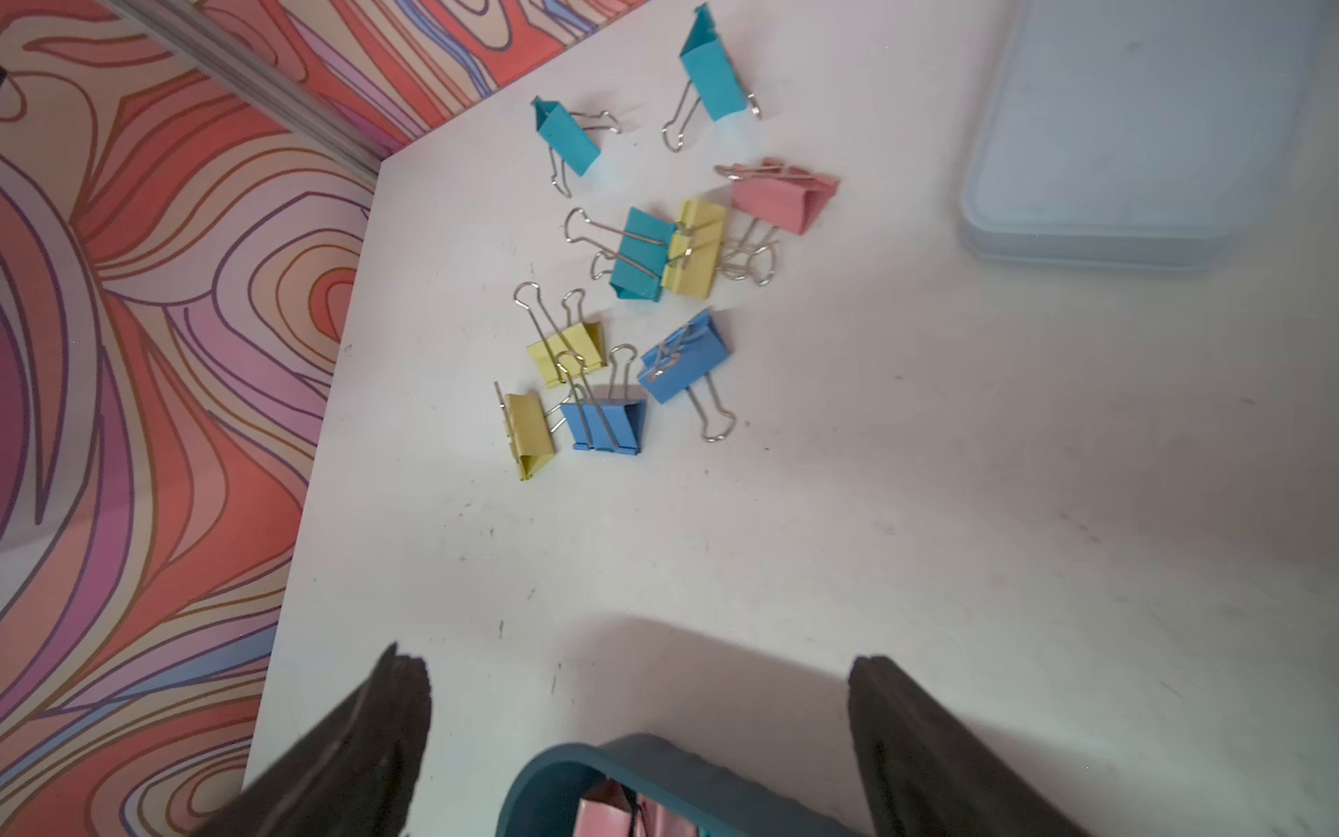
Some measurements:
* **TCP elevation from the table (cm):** 15.6
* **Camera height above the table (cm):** 24.7
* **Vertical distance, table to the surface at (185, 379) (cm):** 10.8
